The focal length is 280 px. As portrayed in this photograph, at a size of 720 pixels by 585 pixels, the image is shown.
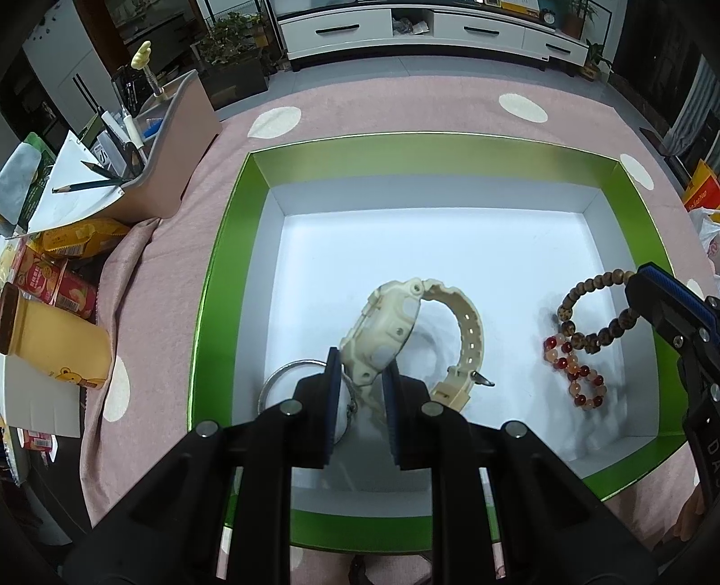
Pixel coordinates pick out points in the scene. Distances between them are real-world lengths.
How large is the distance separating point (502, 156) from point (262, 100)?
1.44 metres

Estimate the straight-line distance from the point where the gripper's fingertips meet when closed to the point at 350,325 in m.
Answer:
0.04

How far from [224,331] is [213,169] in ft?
0.74

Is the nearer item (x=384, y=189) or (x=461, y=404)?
(x=461, y=404)

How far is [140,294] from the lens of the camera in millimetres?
209

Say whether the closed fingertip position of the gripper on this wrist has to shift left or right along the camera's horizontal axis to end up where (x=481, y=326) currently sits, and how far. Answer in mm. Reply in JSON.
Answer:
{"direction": "right", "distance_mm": 56}

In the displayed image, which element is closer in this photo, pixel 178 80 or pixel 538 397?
pixel 538 397

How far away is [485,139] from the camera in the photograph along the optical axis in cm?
13.7

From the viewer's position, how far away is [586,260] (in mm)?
170

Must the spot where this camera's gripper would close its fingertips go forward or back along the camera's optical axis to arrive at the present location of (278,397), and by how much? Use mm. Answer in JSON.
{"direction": "forward", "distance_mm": 28}

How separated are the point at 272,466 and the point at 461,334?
102mm

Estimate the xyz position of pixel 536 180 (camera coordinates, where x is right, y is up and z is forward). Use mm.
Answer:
(129, 76, 161)

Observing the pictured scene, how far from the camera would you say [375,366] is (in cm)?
9.6

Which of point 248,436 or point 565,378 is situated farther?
point 565,378

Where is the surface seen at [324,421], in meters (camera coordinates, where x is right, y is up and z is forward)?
(-0.011, -0.041, 0.076)

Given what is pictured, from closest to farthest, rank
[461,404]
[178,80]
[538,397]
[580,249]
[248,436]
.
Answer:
[248,436], [461,404], [538,397], [580,249], [178,80]

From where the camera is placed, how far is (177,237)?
229 mm

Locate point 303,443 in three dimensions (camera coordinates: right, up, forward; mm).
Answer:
(-16, -45, 68)

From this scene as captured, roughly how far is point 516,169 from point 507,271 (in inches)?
2.83

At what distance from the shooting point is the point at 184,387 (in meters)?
0.17

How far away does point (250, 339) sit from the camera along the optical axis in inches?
6.06

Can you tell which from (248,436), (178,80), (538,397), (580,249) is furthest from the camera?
(178,80)

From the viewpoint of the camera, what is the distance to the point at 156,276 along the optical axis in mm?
214

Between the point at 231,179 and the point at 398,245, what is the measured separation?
0.619 ft

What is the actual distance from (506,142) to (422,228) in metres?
0.09

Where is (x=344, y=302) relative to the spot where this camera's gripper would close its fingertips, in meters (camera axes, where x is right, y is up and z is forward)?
(-0.010, 0.024, 0.050)

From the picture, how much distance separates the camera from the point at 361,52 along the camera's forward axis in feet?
3.85
